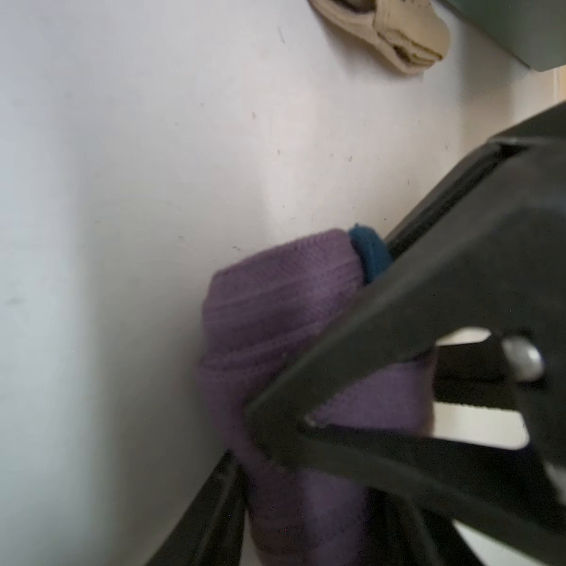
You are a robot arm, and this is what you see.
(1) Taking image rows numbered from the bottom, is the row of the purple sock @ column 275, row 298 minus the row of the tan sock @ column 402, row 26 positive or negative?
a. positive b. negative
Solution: b. negative
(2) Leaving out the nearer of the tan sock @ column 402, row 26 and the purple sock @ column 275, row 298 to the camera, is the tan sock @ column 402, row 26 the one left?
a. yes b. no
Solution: a. yes
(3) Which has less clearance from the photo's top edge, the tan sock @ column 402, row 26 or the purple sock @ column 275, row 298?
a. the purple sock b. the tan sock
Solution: b. the tan sock
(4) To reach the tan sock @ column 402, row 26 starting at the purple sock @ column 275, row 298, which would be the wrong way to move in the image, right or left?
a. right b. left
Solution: b. left
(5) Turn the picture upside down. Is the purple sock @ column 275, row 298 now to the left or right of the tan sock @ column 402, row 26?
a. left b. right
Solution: b. right
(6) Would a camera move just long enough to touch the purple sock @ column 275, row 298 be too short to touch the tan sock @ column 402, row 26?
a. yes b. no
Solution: a. yes
